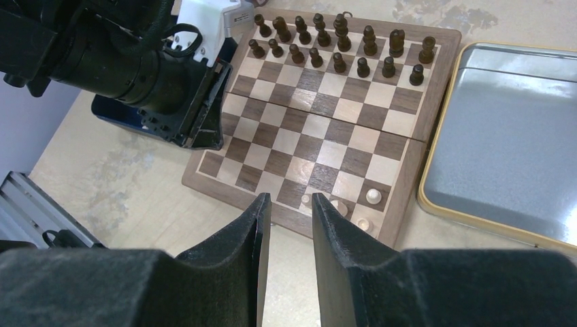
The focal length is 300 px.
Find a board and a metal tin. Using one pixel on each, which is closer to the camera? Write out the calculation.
Board: pixel (327, 129), depth ≈ 36.2 cm
Metal tin: pixel (499, 180), depth ≈ 31.6 cm
Comparison: 31.6 < 36.2
Closer to the camera: metal tin
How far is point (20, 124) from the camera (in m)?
0.53
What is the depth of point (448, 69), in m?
0.34
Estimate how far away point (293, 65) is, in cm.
39.8
